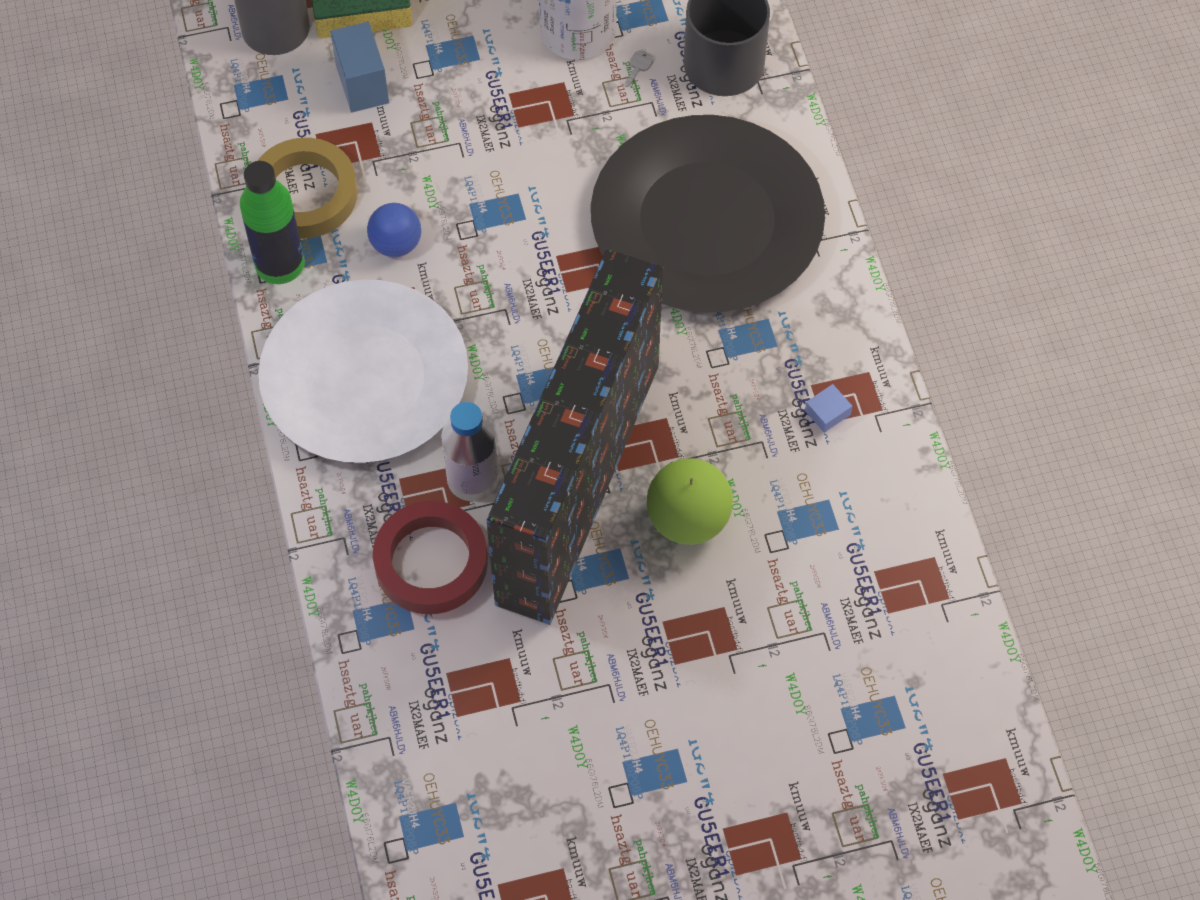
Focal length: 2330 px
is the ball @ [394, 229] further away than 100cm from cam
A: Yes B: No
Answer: A: Yes
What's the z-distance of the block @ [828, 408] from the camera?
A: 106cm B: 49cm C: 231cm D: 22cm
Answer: C: 231cm
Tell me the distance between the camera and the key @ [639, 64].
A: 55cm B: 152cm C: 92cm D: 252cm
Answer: D: 252cm
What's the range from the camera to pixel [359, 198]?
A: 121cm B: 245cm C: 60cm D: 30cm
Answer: B: 245cm
